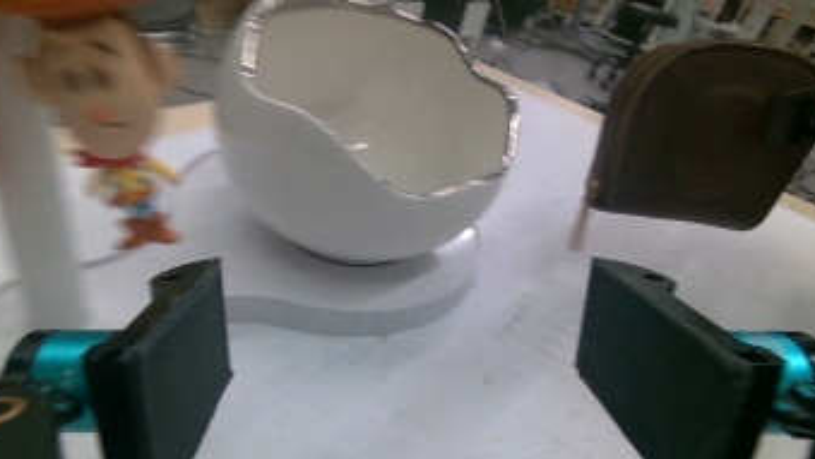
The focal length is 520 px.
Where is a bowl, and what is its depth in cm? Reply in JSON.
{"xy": [366, 133], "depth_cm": 29.6}
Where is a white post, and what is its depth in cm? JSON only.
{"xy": [30, 191], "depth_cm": 15.5}
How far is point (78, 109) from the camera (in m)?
0.120
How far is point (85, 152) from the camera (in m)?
0.133
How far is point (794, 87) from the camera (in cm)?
23.8
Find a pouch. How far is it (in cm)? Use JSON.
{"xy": [688, 133], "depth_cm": 24.6}
